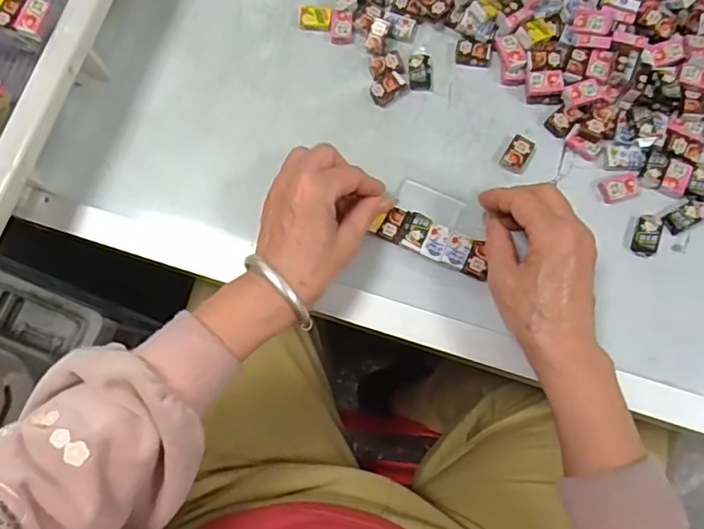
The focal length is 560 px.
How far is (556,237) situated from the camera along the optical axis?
346 mm

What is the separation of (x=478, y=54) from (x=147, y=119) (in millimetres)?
265

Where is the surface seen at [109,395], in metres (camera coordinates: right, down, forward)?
(-0.128, 0.069, 0.297)

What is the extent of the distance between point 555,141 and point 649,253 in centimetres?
10.7

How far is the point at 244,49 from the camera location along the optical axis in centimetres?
45.7

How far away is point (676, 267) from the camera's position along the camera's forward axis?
1.352 feet

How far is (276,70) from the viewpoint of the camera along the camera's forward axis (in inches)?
17.82

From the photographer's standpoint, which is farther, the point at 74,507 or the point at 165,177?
the point at 165,177

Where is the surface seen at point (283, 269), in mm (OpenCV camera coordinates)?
(-43, 3, 349)

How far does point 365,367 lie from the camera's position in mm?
1015

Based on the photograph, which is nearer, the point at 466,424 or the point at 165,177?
the point at 165,177

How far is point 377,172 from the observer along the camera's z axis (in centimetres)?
43.2

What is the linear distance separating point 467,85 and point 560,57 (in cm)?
7.1

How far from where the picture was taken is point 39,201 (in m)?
0.429

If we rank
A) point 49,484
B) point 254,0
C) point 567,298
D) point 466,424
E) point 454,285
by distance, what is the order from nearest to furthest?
point 49,484 < point 567,298 < point 454,285 < point 254,0 < point 466,424

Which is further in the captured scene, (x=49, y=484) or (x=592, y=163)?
(x=592, y=163)

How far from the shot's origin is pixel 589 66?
429 mm

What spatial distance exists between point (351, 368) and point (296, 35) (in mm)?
675

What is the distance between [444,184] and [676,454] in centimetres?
31.5

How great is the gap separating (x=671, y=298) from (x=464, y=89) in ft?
0.719

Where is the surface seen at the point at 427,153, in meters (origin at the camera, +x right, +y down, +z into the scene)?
(0.059, -0.086, 0.436)

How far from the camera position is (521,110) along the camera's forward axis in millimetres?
438

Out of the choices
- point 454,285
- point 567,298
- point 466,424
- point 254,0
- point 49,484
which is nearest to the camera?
point 49,484
